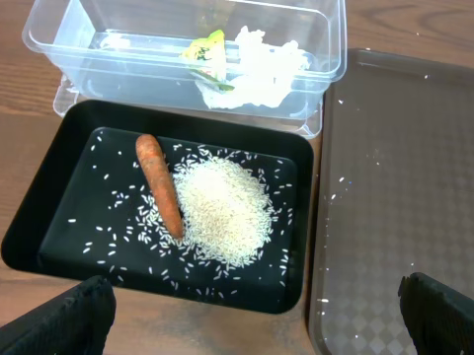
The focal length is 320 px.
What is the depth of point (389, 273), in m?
0.334
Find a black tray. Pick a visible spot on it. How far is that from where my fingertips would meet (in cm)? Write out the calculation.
Where the fingertips would meet: pixel (251, 290), depth: about 9.5 cm
Black tray: pixel (69, 195), depth: about 34.1 cm
Forward = object depth - fingertip depth = 34.1 - 9.5 = 24.6 cm
Right of the fingertips: about -19.8 cm
Down from the fingertips: about -1.4 cm
Total distance = sqrt(forward^2 + right^2 + down^2) = sqrt(24.6^2 + (-19.8)^2 + (-1.4)^2) = 31.6 cm
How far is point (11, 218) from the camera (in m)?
0.331
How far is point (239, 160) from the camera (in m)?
0.377
